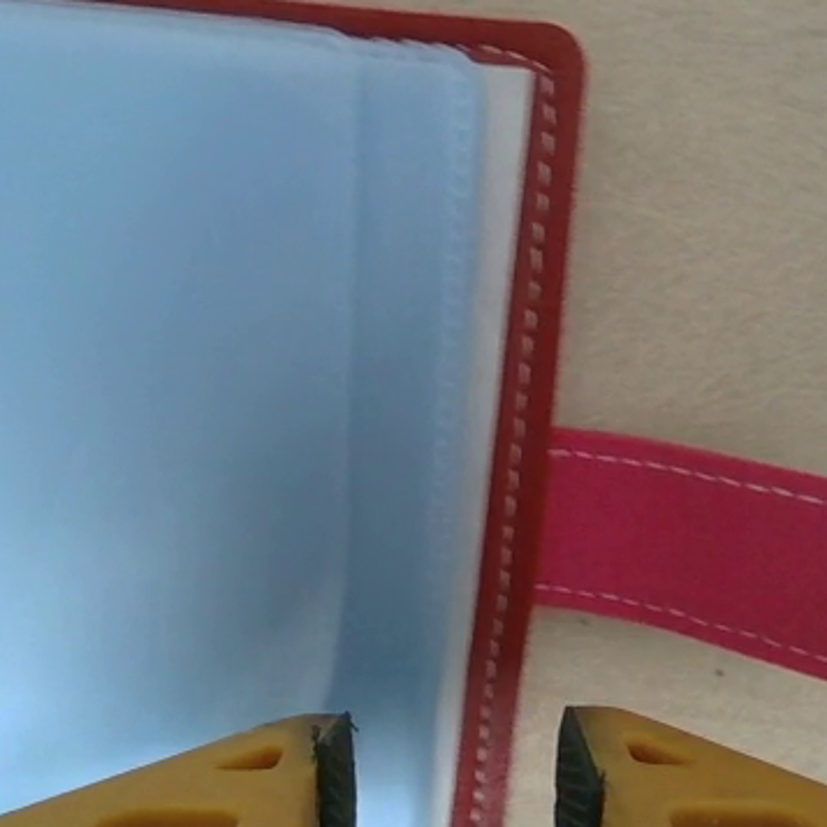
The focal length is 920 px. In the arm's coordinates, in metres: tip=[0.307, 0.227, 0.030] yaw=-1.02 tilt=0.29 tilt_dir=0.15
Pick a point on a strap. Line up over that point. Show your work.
Strap: at (804, 559)
Going straight down, the gripper lands at: (445, 691)
Error right in the picture ~ 0.042 m
Error up in the picture ~ 0.015 m
Picture right, in the arm's axes = (cos(yaw), sin(yaw)) = (cos(-1.02), sin(-1.02)) = (0.523, -0.852)
Picture up, in the arm's axes = (-sin(yaw), cos(yaw)) = (0.852, 0.523)
Move = error right * picture right + error up * picture up = 0.042 * (0.523, -0.852) + 0.015 * (0.852, 0.523) = (0.035, -0.028) m
Target = tip + move = (0.307, 0.227) + (0.035, -0.028) = (0.342, 0.199) m
Length of the move = sqrt(0.035**2 + (-0.028)**2) = 0.045 m
Already lined up (within 0.02 m)? 0.045 >= 0.02, so no
